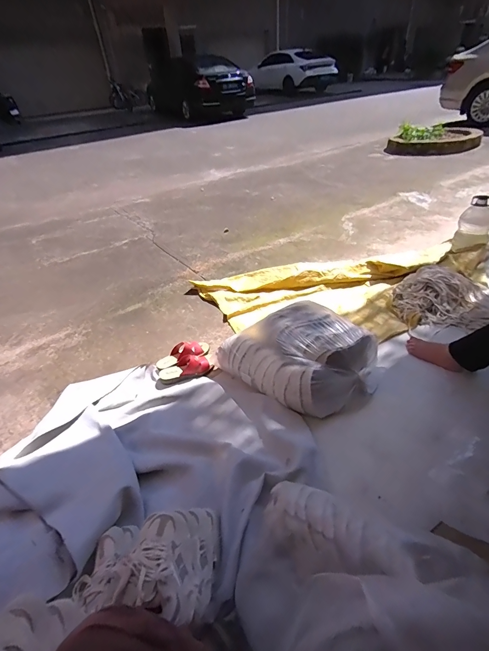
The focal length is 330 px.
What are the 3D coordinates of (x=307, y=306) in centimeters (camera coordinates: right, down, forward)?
(23.3, -6.9, 121.9)

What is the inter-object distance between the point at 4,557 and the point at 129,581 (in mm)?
487

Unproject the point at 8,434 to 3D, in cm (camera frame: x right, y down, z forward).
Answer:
(-86.3, 40.1, 120.5)

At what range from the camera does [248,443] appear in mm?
1042

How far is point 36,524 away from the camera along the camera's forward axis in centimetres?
88.2

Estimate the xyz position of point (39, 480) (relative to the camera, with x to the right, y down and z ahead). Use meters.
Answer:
(-0.601, 0.457, 0.966)

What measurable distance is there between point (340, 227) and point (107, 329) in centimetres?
182.5

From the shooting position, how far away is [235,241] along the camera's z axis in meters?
2.51

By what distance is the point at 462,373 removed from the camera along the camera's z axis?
1159 mm

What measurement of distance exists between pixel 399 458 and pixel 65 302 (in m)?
1.97

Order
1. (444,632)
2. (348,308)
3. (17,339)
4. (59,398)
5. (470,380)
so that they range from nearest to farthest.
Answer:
(444,632) < (470,380) < (59,398) < (348,308) < (17,339)

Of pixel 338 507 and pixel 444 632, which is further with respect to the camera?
pixel 338 507

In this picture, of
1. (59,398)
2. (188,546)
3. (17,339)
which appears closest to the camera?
(188,546)

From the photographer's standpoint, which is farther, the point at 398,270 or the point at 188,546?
the point at 398,270

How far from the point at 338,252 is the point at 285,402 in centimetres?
133.2

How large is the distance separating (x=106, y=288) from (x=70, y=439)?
1.17 m

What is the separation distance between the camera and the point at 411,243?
2.17 meters

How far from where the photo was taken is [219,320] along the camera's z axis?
1.64 metres

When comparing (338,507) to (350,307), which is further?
(350,307)

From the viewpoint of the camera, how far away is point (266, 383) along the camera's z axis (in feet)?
3.67

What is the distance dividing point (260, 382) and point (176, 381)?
0.34 m

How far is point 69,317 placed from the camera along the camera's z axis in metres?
1.93

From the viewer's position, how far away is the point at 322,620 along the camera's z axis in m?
0.51
